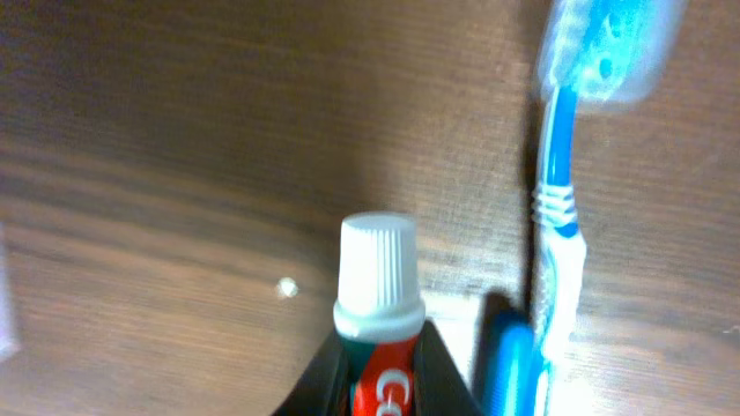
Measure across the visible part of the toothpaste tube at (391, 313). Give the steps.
Actual size ≈ 2.0 cm
Edge pixels: (334, 313), (424, 313)
Apparent size = 424 - 334 = 90 px
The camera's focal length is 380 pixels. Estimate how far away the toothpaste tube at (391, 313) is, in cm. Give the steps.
Distance = focal length * actual size / apparent size = 380 * 2.0 / 90 = 8.4 cm
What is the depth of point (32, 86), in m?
0.103
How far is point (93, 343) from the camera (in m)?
0.125
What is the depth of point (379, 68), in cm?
9.9
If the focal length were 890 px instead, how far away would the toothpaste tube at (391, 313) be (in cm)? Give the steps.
Distance = focal length * actual size / apparent size = 890 * 2.0 / 90 = 19.8 cm
